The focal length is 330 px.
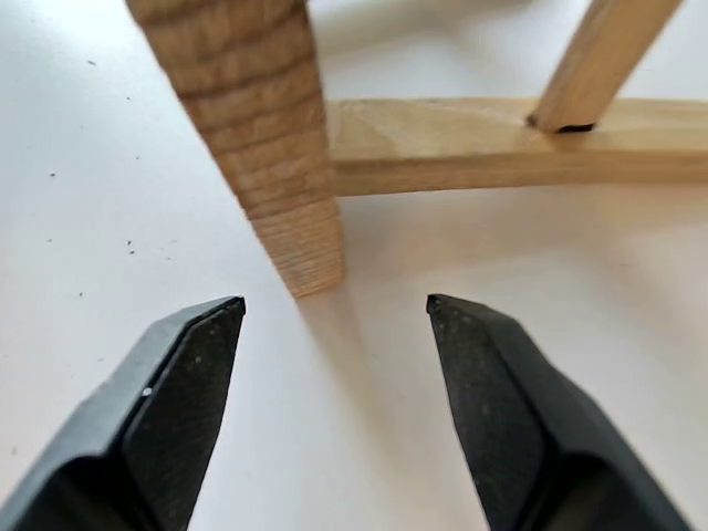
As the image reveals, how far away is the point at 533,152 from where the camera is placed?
0.401 feet

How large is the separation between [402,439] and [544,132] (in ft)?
0.406

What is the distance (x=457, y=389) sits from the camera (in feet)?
0.270

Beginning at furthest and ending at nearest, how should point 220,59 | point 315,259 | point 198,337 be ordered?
point 315,259
point 198,337
point 220,59

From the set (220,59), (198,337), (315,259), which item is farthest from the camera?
(315,259)

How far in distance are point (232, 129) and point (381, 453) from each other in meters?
0.101

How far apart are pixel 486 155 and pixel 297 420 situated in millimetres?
112

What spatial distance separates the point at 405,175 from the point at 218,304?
0.074 m

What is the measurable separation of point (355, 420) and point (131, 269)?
0.347 ft

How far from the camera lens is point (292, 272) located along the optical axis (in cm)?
10.8

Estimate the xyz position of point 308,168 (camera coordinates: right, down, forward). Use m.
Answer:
(-0.009, -0.025, 0.072)

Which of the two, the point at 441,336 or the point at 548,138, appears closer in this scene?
the point at 441,336

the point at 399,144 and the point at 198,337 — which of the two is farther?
the point at 399,144

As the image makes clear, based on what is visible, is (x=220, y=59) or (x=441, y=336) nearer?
(x=220, y=59)

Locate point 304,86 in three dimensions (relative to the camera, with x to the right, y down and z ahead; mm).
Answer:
(-7, -33, 57)

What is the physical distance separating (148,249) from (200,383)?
90 millimetres

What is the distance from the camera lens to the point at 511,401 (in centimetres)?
6.0

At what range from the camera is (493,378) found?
6.5 centimetres

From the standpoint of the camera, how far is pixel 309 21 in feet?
0.158

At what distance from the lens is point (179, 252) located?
13.8cm

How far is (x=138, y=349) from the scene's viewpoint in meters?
0.066

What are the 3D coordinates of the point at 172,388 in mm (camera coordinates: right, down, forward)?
(-33, 19, 63)

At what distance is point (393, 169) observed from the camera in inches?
4.46
